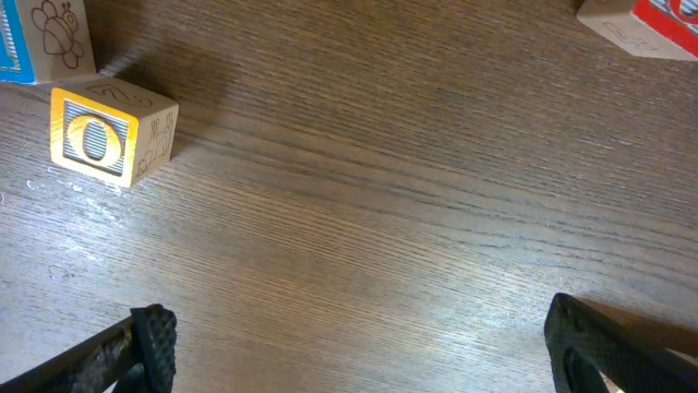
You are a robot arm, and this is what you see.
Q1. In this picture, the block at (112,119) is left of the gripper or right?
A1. Left

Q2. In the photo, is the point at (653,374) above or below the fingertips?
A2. Below

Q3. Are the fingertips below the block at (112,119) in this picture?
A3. Yes

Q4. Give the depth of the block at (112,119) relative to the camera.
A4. 12.4 cm

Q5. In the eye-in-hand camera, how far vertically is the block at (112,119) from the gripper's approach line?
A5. Up 4.2 cm

